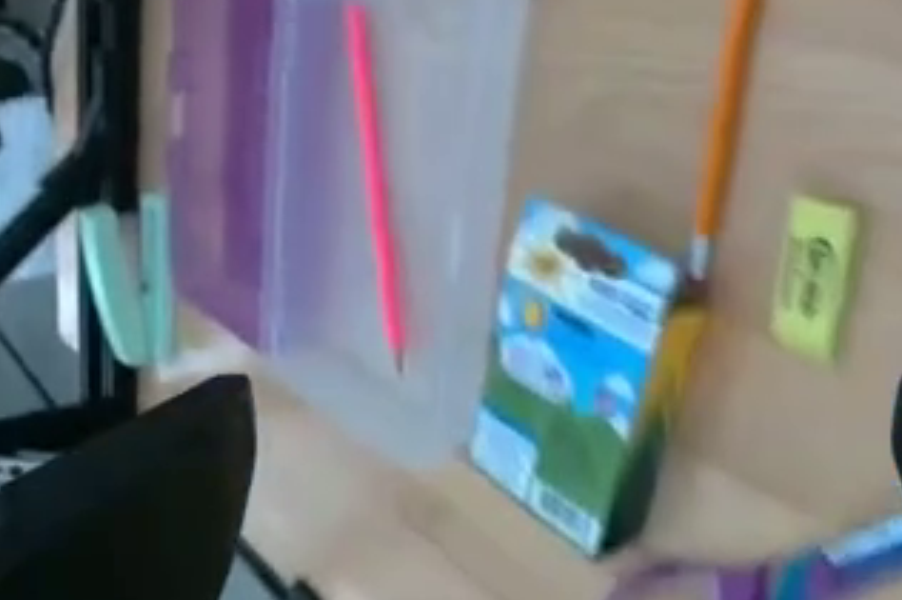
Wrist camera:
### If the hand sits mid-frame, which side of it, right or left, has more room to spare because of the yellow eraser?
left

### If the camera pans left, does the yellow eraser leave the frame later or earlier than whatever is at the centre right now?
earlier

